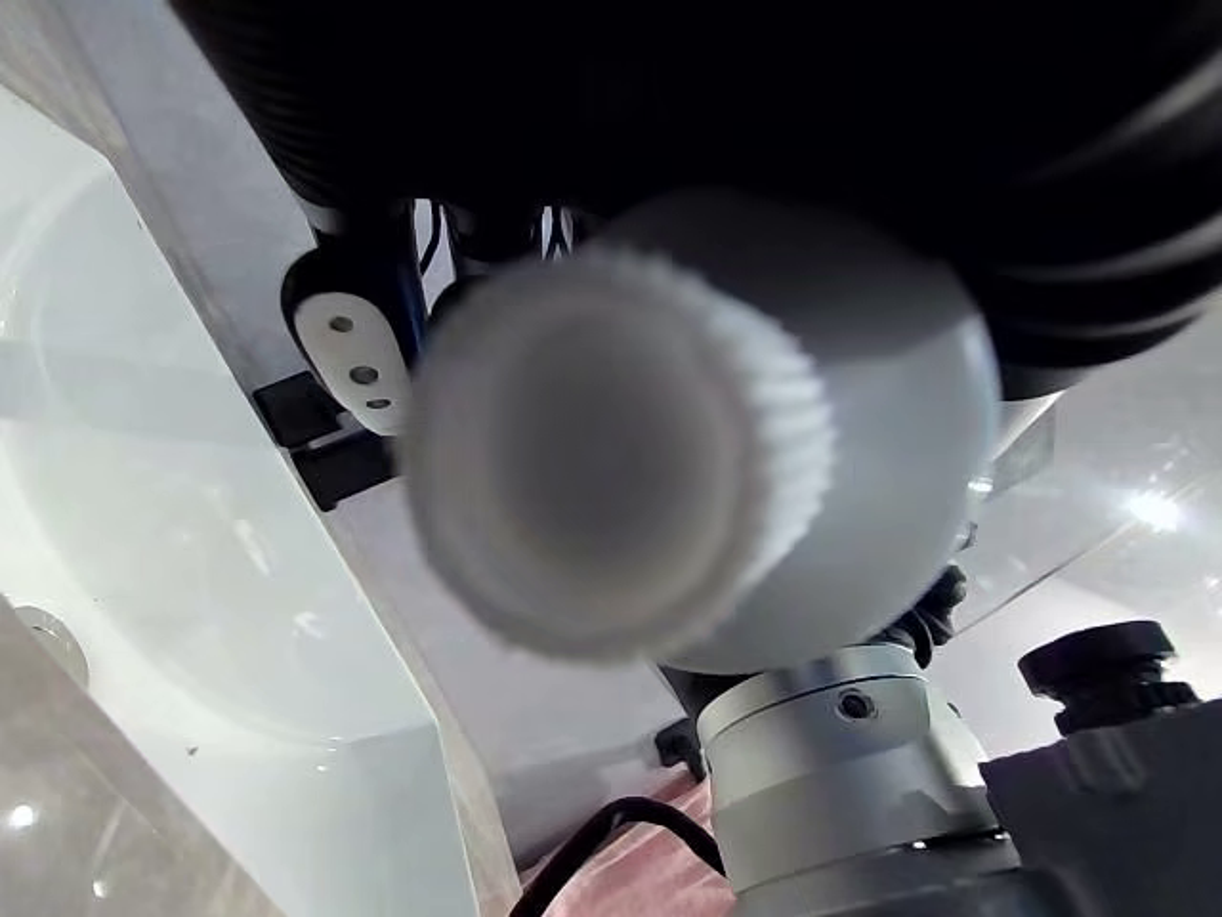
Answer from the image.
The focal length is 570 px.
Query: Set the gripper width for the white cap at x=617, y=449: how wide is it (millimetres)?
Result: 48 mm
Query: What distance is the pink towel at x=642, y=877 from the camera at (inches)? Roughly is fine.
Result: 27 in
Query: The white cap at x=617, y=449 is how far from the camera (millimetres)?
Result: 66 mm
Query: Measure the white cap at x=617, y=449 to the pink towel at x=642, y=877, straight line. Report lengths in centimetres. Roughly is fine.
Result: 80 cm
